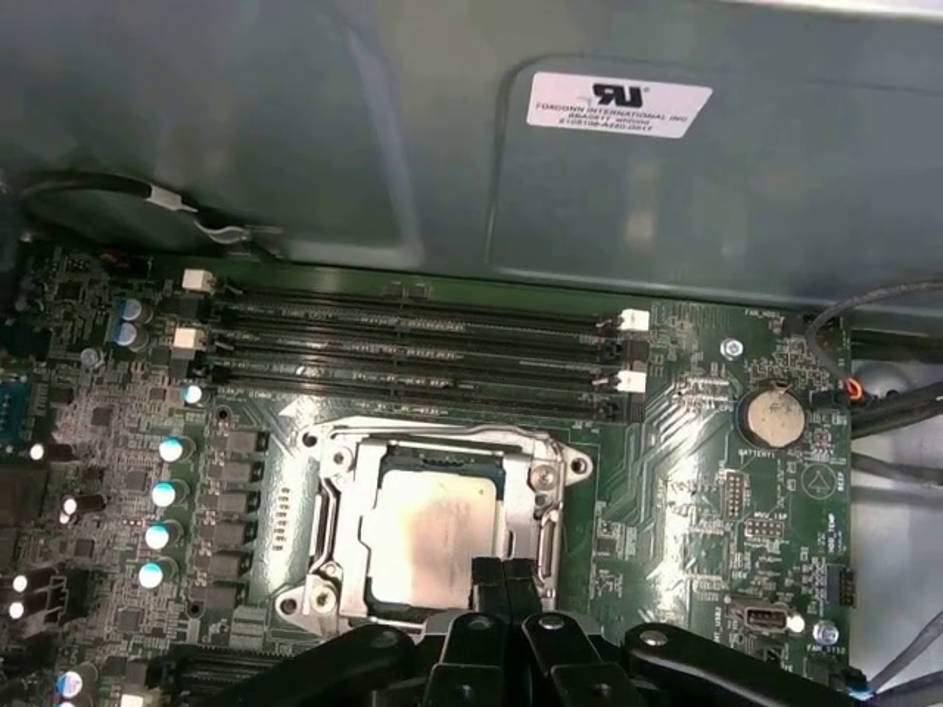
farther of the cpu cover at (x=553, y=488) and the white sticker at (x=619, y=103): The cpu cover.
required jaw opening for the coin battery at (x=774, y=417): 2.3 cm.
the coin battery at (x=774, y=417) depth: 20.0 cm.
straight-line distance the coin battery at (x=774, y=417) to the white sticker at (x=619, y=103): 14.1 cm.
